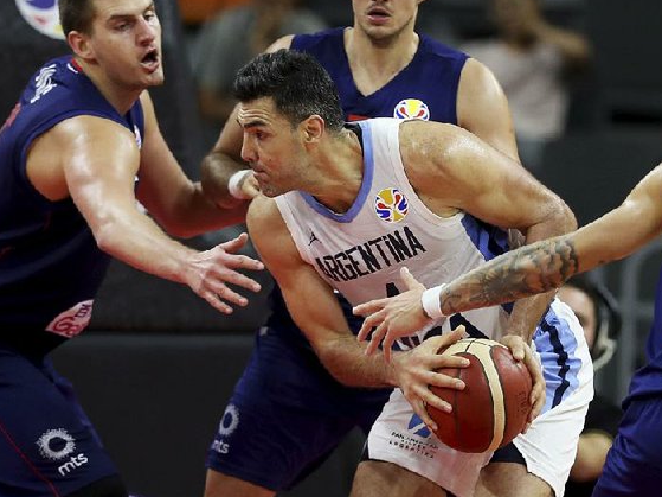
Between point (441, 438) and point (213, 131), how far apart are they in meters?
7.65

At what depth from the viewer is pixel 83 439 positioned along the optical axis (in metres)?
10.4

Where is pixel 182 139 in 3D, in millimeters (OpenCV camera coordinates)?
(-613, -451, 12937)

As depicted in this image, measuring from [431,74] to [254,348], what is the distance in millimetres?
1505

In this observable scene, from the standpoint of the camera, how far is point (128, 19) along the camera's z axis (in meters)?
10.7

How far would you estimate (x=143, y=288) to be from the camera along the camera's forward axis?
12.8m

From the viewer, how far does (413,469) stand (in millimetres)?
10268

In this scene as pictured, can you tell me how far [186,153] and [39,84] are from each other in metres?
2.29

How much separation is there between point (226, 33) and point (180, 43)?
17.9 feet

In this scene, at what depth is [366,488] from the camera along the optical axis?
10.3 meters

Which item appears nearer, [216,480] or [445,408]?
[445,408]

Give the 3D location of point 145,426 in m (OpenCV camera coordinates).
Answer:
(-0.76, 0.72, 12.77)

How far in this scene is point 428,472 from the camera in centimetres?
1028

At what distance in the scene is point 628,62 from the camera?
21246 mm

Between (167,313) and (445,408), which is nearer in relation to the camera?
(445,408)

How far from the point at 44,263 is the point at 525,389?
209 cm

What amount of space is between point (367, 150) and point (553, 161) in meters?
6.87

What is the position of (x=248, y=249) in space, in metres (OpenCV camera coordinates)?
(-0.34, 0.00, 12.83)

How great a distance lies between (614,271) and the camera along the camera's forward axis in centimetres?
1629

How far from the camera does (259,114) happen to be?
9744 millimetres
